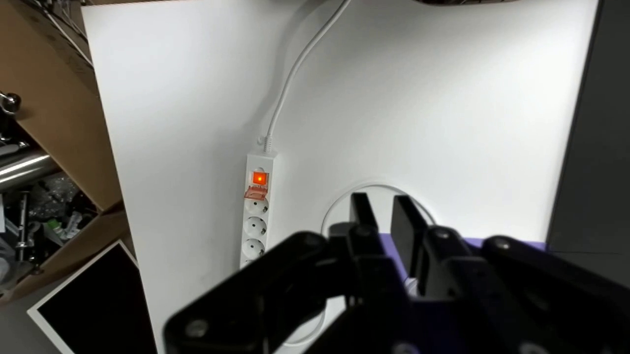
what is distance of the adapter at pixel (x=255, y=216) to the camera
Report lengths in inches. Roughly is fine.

The depth is 24 inches.

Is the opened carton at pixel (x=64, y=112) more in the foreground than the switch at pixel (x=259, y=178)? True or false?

false

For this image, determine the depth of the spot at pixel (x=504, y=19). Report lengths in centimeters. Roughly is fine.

Roughly 53 centimeters from the viewpoint.

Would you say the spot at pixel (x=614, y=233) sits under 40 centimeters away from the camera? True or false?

false

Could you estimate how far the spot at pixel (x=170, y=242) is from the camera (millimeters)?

686 millimeters from the camera.

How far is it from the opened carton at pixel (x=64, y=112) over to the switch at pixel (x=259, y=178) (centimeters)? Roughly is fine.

Best guess: 75 centimeters.

